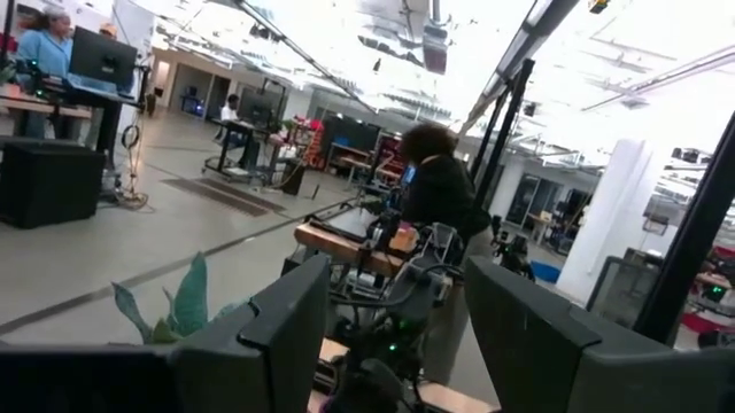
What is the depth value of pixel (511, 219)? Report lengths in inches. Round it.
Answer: 206
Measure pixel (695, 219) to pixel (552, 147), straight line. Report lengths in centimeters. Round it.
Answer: 492
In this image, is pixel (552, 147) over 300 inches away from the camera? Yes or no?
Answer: No.
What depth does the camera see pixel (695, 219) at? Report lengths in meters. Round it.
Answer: 0.56
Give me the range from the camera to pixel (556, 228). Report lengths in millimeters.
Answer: 5151
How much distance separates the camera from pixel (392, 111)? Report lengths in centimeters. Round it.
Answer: 537
